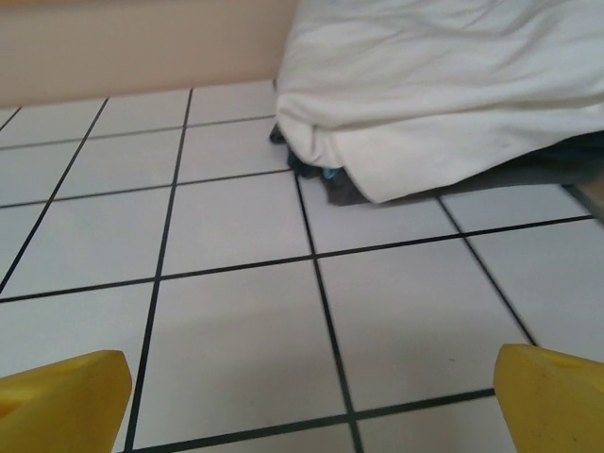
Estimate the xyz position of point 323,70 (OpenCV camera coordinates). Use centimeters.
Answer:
(1.4, -10.6, 24.6)

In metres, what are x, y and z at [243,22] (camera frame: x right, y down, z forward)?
(-0.066, -0.233, 0.414)

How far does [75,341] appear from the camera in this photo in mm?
204

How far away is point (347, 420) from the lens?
16.7 cm

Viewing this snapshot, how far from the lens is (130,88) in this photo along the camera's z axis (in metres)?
0.440

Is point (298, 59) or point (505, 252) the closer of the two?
point (505, 252)

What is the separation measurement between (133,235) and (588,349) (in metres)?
0.281

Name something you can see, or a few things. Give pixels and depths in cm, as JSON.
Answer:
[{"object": "dark mat", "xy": [340, 188], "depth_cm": 26.8}]

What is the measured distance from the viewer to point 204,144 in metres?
0.349

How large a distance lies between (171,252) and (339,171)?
0.415 feet

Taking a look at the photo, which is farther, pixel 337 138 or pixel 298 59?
pixel 298 59

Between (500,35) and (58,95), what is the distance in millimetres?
458

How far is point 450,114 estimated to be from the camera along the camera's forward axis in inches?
7.91

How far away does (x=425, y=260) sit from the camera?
0.766 ft

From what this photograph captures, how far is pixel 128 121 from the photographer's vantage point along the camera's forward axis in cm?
39.3

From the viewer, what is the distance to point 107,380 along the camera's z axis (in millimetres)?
85

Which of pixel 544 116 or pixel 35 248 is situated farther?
pixel 35 248

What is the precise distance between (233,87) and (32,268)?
29.4cm
